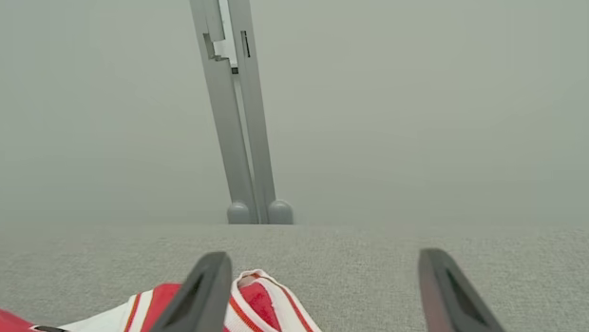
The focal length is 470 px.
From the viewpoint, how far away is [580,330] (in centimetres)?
26.2

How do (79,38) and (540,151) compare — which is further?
(79,38)

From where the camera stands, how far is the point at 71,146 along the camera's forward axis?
77.8 centimetres

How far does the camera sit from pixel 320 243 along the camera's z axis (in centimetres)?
39.6

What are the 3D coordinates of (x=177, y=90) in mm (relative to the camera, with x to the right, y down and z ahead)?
(-170, -108, 714)

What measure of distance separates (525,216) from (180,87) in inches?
21.46

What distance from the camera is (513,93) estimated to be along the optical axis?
628 millimetres

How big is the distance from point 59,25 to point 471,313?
29.74 inches

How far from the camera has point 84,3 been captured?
688 mm

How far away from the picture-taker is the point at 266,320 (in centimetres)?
25.5

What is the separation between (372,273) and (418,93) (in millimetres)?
378

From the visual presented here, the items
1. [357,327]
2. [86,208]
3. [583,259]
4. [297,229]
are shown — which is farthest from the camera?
[86,208]

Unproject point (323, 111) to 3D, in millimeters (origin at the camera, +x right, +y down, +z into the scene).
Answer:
(43, -76, 688)

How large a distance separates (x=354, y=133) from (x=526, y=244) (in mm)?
360

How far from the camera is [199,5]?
666 mm

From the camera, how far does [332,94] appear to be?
2.216 feet

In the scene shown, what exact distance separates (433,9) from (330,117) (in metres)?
0.193

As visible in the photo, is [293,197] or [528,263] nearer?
[528,263]

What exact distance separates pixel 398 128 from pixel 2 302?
518 mm

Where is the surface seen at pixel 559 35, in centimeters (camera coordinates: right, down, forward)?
(33.1, -16.1, 59.5)

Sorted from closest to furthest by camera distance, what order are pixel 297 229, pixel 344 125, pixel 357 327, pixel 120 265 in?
1. pixel 357 327
2. pixel 120 265
3. pixel 297 229
4. pixel 344 125

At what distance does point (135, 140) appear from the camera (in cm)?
75.6

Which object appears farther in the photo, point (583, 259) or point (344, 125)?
point (344, 125)
